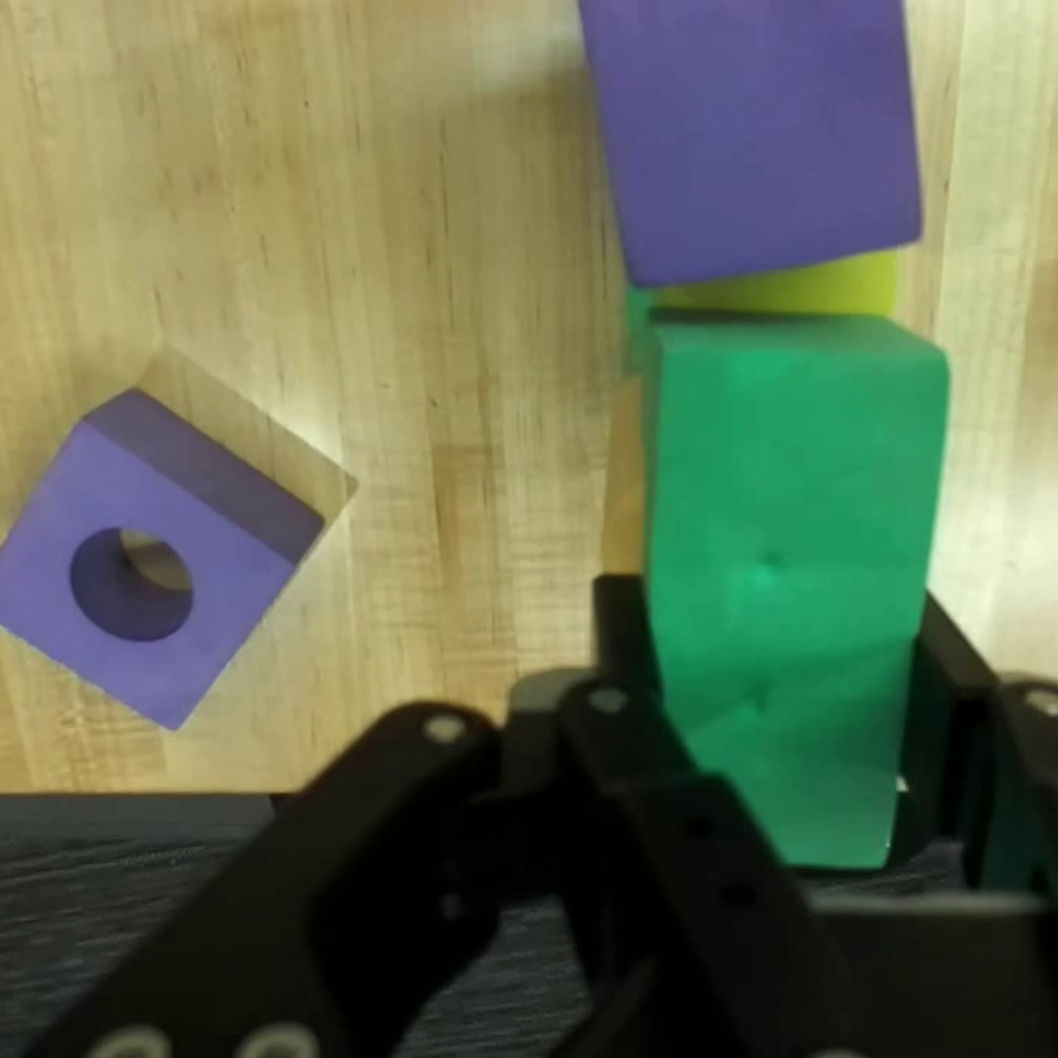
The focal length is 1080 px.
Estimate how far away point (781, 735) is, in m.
0.153
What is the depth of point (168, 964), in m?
0.084
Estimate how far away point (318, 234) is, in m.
0.324
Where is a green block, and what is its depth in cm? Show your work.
Position in the image: (792, 398)
Edges: (646, 586), (924, 594)
Span in the image = √((924 - 646)² + (594 - 586)²) = 278 px
Real span ≈ 3.8 cm
Distance = focal length × real span / span in the image = 1080 × 3.8 / 278 = 14.8 cm
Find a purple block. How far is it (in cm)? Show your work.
Position in the image: (146, 637)
Edges: (69, 668), (219, 446)
Span in the image = √((219 - 69)² + (668 - 446)²) = 268 px
Real span ≈ 8.4 cm
Distance = focal length × real span / span in the image = 1080 × 8.4 / 268 = 33.9 cm
